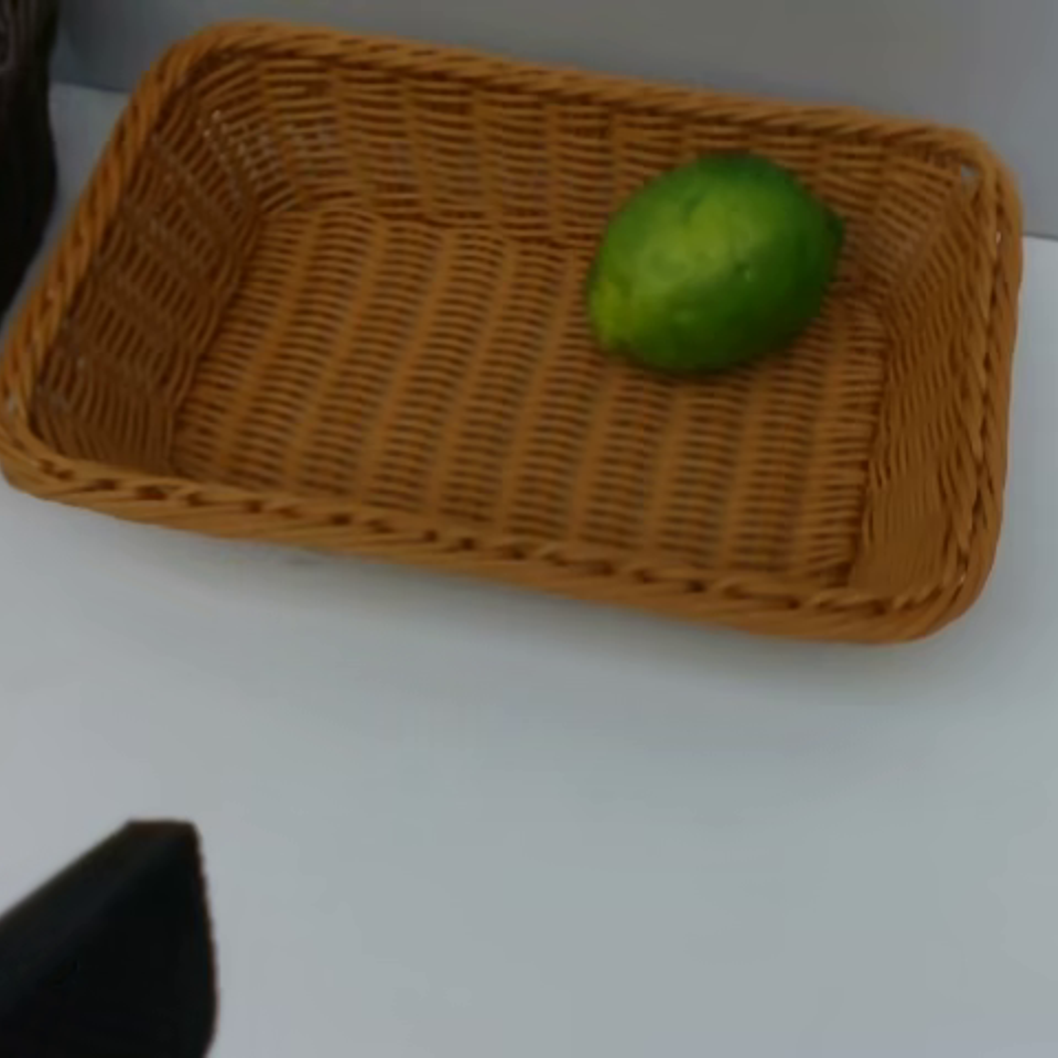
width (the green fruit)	80 millimeters.
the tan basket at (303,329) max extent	299 millimeters.
